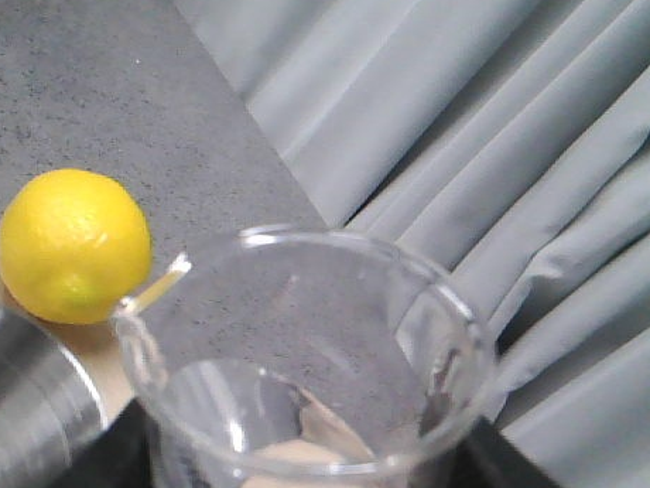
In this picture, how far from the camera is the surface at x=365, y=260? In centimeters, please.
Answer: 10.5 cm.
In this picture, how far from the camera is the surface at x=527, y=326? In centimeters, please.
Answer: 54.9 cm.
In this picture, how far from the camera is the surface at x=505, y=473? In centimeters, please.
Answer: 8.9 cm.
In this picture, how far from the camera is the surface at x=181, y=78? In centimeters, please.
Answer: 67.3 cm.
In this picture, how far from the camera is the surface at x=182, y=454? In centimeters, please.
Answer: 8.2 cm.
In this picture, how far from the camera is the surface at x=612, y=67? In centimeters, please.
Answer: 51.9 cm.
